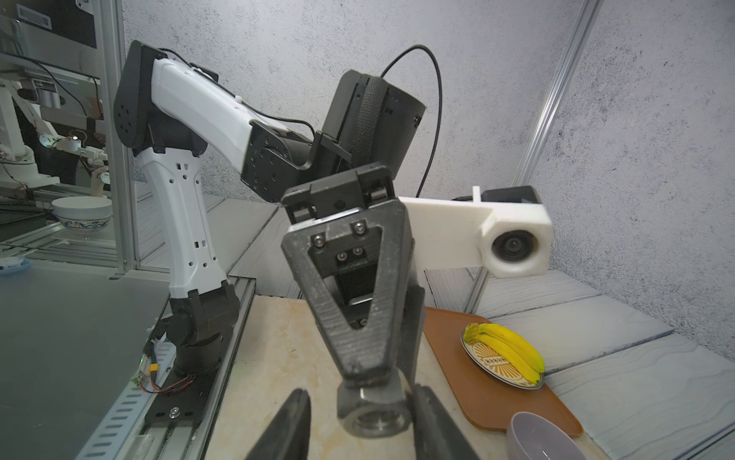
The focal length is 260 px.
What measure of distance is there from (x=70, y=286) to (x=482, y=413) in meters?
0.843

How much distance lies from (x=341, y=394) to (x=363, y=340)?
1.8 centimetres

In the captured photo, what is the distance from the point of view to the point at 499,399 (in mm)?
526

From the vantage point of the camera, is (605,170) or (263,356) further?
(605,170)

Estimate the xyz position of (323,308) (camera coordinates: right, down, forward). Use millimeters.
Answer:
(-15, 23, 100)

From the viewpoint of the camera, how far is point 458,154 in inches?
27.96

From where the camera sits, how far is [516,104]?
2.236 feet

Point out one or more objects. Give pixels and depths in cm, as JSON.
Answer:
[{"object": "held nut", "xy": [374, 412], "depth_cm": 8.7}]

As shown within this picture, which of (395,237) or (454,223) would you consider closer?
(395,237)

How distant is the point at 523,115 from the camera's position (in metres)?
0.695

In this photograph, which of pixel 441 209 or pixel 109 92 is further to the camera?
pixel 109 92

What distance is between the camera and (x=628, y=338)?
512mm

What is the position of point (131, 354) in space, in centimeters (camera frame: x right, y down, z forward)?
(-37.5, 16.4, 41.6)

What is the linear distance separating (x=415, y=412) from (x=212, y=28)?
2.345ft

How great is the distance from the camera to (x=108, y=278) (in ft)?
1.840

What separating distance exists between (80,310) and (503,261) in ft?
2.241

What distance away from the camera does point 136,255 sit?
61.0cm

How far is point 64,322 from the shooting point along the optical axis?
438 mm
